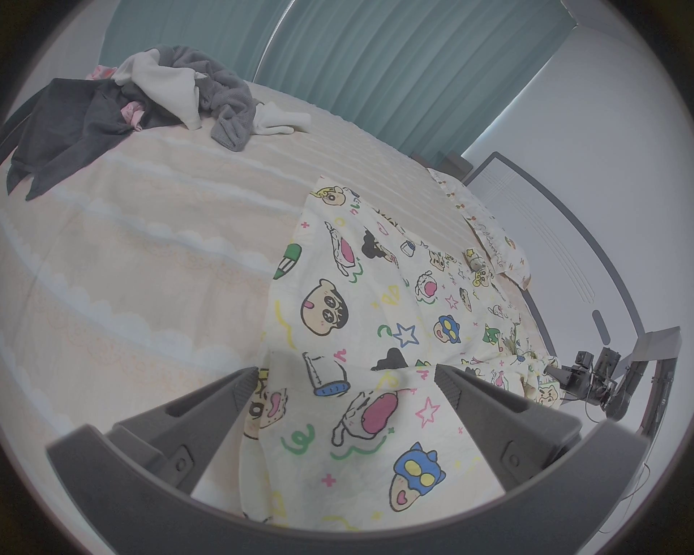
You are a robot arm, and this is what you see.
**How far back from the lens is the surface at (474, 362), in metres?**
0.200 m

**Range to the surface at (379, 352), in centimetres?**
13.4 cm

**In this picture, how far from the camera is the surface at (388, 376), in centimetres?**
12.4 cm

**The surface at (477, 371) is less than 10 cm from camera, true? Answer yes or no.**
no

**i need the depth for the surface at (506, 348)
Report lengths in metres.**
0.262 m

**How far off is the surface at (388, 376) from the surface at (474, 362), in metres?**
0.159 m

